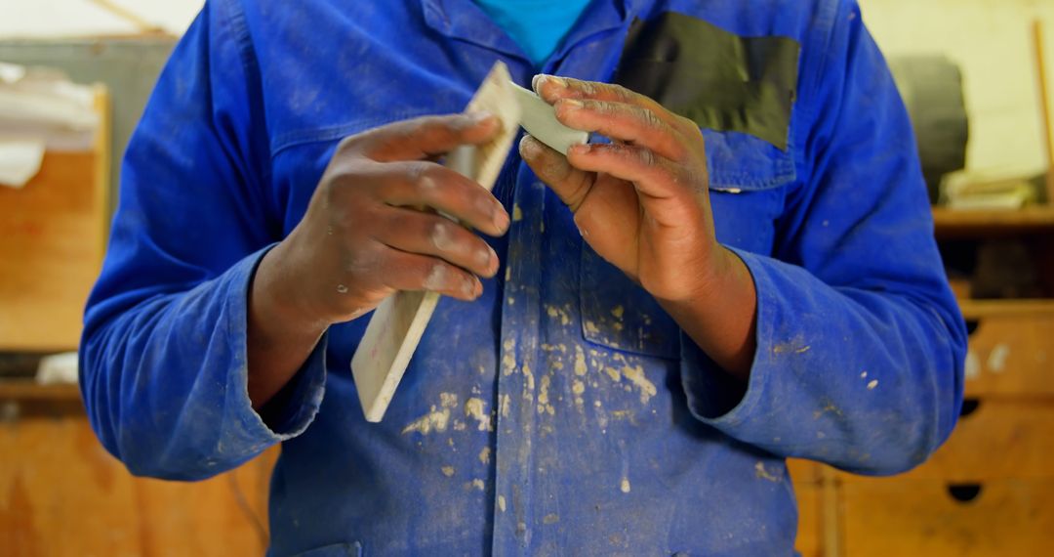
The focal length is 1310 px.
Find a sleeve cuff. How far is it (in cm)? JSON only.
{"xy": [237, 384], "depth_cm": 86.9}
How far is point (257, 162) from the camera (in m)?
1.037
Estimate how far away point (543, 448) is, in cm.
89.7
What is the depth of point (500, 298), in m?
0.925
